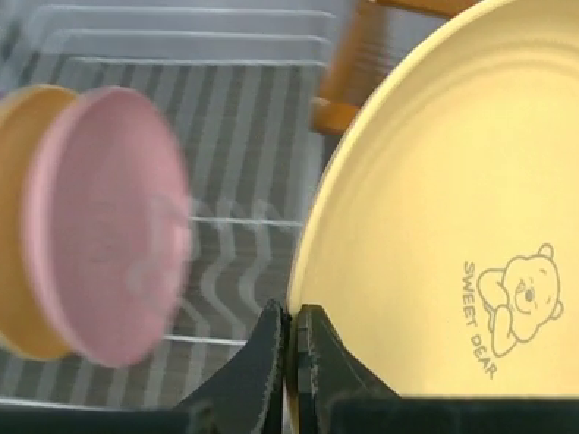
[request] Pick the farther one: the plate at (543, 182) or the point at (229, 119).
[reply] point at (229, 119)
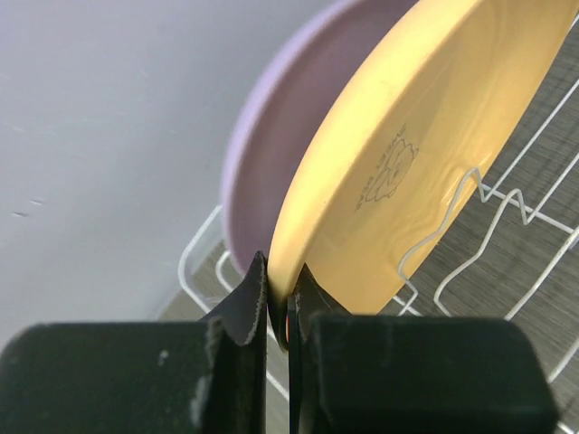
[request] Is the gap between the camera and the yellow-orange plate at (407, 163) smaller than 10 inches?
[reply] yes
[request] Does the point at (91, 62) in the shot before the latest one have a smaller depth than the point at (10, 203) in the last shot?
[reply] no
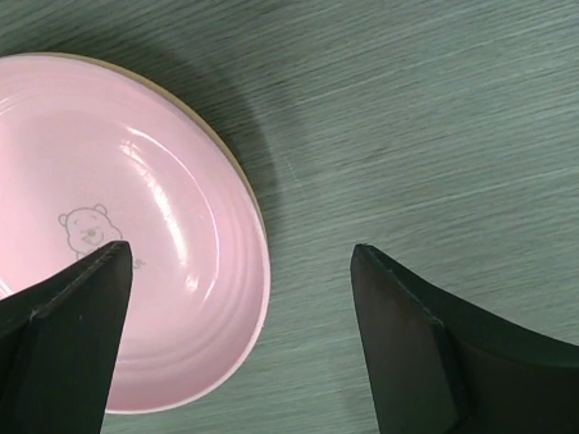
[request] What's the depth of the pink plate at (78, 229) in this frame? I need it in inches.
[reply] 9.9
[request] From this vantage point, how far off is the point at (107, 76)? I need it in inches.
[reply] 7.9
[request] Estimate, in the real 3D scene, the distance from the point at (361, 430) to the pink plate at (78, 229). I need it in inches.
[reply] 8.3
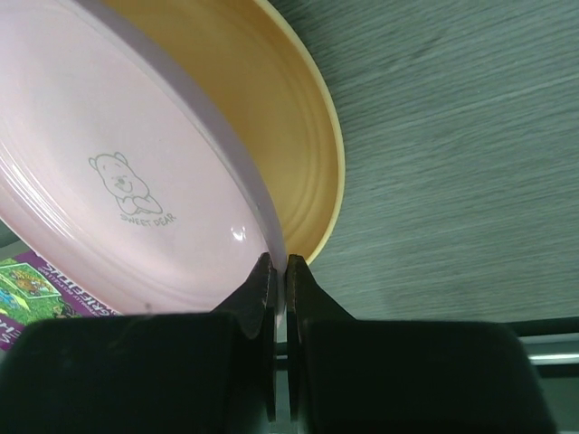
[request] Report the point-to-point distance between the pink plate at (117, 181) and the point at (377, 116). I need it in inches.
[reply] 5.2
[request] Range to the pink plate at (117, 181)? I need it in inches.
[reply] 6.7
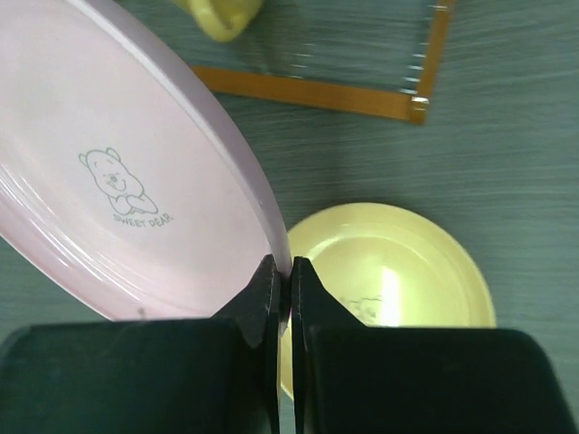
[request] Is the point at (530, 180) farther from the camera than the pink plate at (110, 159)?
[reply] yes
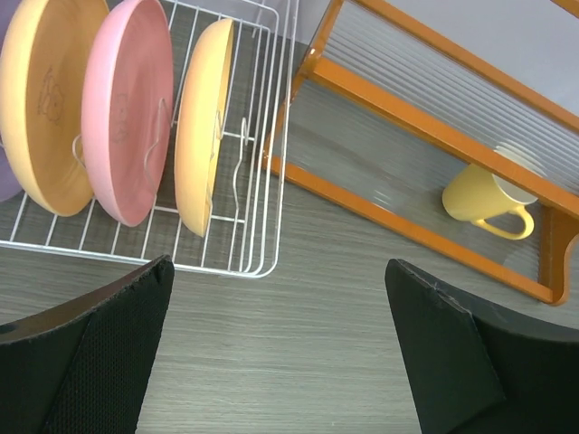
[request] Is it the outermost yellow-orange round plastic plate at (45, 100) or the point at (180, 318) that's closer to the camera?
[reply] outermost yellow-orange round plastic plate at (45, 100)
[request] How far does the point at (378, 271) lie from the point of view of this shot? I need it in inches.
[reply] 18.4
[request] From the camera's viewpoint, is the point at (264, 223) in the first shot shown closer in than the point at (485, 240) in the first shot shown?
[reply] no
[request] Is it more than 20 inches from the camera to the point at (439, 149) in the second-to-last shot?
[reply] no
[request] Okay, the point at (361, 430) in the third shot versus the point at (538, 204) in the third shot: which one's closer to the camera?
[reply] point at (538, 204) in the third shot
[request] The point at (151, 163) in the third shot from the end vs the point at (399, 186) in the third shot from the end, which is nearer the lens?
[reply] point at (151, 163) in the third shot from the end
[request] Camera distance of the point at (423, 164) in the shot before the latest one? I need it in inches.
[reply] 12.5
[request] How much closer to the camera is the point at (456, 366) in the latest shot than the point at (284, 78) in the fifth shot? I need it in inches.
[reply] 9.6
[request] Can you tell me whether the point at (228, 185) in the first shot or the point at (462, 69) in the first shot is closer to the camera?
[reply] point at (462, 69) in the first shot
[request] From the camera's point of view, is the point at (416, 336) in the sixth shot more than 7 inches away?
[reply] no
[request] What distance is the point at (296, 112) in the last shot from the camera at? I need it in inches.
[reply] 19.7
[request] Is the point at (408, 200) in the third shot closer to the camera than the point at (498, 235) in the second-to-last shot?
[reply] yes
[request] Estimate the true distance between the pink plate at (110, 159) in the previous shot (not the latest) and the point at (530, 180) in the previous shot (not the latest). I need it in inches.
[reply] 11.6
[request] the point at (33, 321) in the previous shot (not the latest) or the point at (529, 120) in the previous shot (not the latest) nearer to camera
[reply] point at (529, 120) in the previous shot (not the latest)
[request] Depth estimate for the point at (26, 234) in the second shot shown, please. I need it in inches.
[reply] 10.1
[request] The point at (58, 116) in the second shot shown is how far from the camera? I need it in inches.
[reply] 8.9
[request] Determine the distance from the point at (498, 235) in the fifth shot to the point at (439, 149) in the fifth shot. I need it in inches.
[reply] 3.3
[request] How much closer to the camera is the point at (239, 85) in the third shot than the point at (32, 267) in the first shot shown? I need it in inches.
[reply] 4.8
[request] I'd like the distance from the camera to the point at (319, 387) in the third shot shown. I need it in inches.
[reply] 12.2
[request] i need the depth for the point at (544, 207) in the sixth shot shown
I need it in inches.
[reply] 23.5
